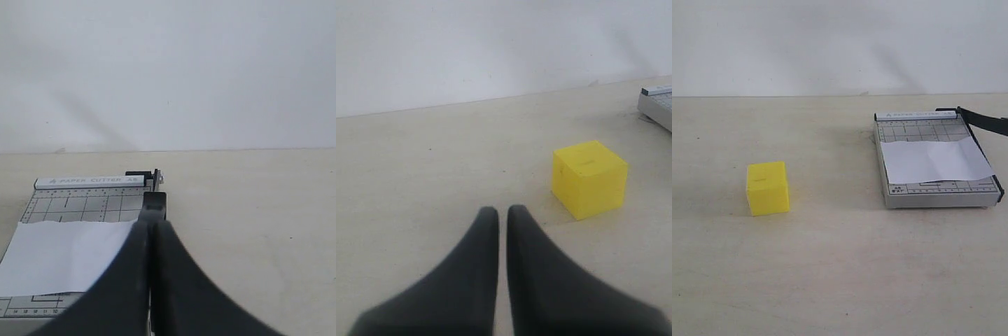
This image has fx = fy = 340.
How far is the spot at 89,169 from where the picture was taken, in centimeters? No need to be exact.
=> 61 cm
The spot at 333,104 closer than 90 cm to the lens?
=> yes
Depth-wise, the spot at 113,320 or the spot at 213,121: which comes first?
=> the spot at 113,320
is the spot at 81,209 nearer to camera compared to the spot at 320,165
=> yes
